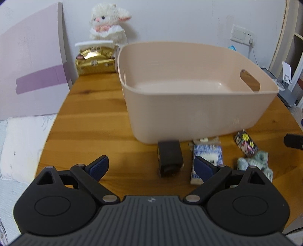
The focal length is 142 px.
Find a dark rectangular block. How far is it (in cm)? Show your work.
Location: (169, 160)
Edges: (158, 159), (182, 157)
Size in pixels = sqrt((182 - 158)^2 + (159 - 157)^2) = 24 px
Real size ≈ 3.4 cm
Distance = focal length * real size / size in pixels = 142 * 3.4 / 24 = 20.1 cm
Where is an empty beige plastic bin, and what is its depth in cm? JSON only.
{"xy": [189, 113], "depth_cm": 17.4}
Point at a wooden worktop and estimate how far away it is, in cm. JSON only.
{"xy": [91, 121], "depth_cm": 27.7}
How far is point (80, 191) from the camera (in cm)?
6.0
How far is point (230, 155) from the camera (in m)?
0.227
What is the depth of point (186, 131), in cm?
20.7
